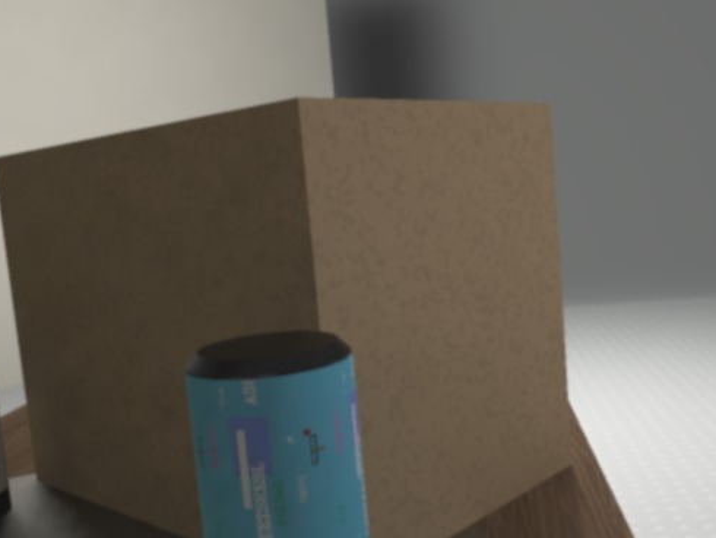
depth of the spot at pixel column 555, row 353: 50 cm.
viewer distance to the spot at pixel column 515, row 111: 46 cm.
camera-to-spot at pixel column 669, row 508 distance: 189 cm.
depth to the spot at pixel column 496, row 263: 45 cm.
